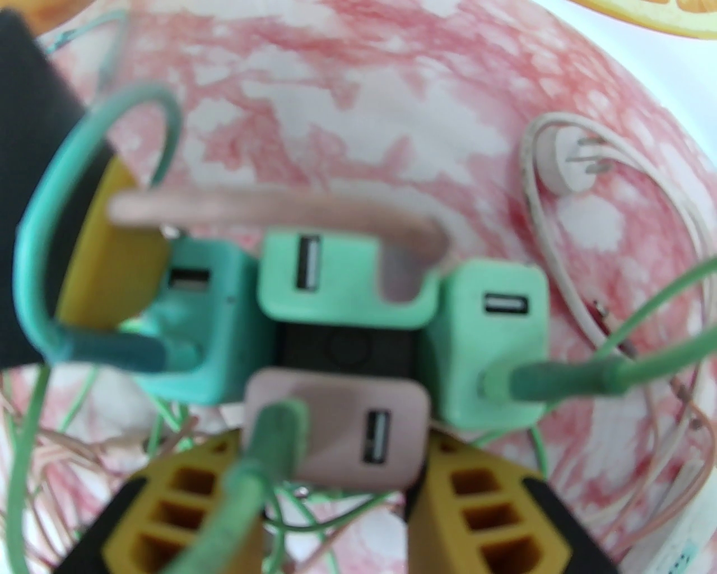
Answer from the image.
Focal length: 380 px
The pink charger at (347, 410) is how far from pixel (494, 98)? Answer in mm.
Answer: 189
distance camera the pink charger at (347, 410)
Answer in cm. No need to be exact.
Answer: 7
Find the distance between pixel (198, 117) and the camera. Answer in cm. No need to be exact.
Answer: 19
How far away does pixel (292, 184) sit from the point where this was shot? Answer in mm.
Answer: 172
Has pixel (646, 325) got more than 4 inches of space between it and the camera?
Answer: yes
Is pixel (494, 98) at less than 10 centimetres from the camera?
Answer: no
